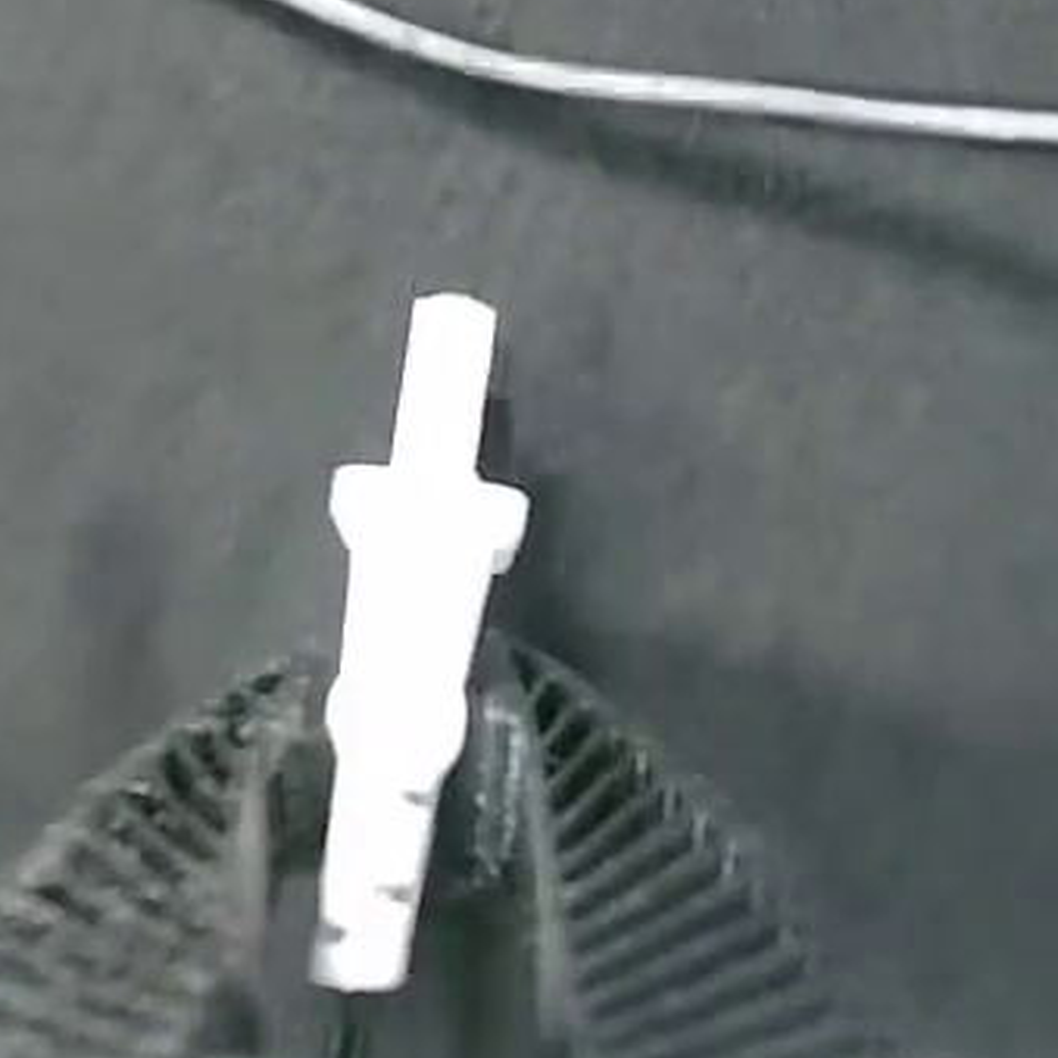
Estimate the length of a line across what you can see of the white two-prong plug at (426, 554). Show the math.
Actual size ≈ 5.6 cm
Endpoints: (411, 956), (437, 295)
Size in the image = √((437 − 411)² + (956 − 295)²) = 662 px
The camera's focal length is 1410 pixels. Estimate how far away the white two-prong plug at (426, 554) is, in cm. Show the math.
Distance = focal length × actual size / size in the image = 1410 × 5.6 / 662 = 11.9 cm
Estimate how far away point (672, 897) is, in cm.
9.5
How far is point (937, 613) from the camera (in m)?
0.124
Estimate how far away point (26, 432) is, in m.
0.131
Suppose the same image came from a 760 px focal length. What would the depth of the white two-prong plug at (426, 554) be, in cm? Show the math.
Distance = focal length × actual size / size in the image = 760 × 5.6 / 662 = 6.4 cm
